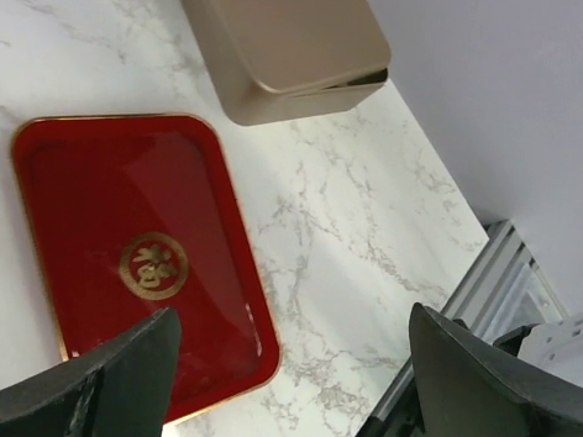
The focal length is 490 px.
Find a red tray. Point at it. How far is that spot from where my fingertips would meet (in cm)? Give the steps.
Where the fingertips would meet: at (291, 320), depth ≈ 14.9 cm
Red tray: at (130, 199), depth ≈ 38.8 cm
Ahead = object depth − fingertip depth = 38.8 − 14.9 = 23.9 cm
Right of the fingertips ≈ -13.3 cm
Down from the fingertips ≈ -6.7 cm
Distance = √(ahead² + right² + down²) = √(23.9² + (-13.3)² + (-6.7)²) = 28.2 cm
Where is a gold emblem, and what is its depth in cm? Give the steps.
Position in the image: (155, 263)
Opposite edges: (123, 251), (184, 281)
Apparent span = √((184 − 123)² + (281 − 251)²) = 68 px
True span ≈ 5.3 cm
Distance from the camera = focal length × true span / apparent span = 490 × 5.3 / 68 = 38.2 cm
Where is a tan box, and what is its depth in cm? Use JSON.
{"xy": [292, 41], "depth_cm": 43.4}
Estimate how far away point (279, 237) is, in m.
0.466
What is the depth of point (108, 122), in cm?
37.5
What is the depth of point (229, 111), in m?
0.456
